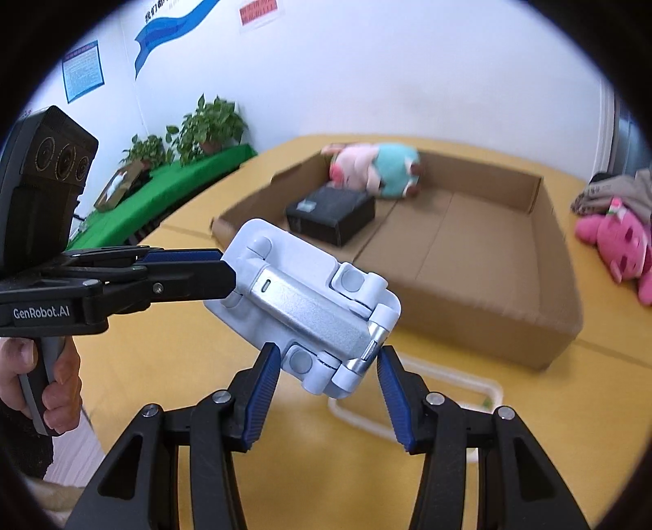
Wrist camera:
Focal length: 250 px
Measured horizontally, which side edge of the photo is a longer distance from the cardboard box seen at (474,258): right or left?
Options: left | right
left
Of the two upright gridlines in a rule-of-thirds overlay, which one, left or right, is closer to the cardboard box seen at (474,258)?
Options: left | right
right
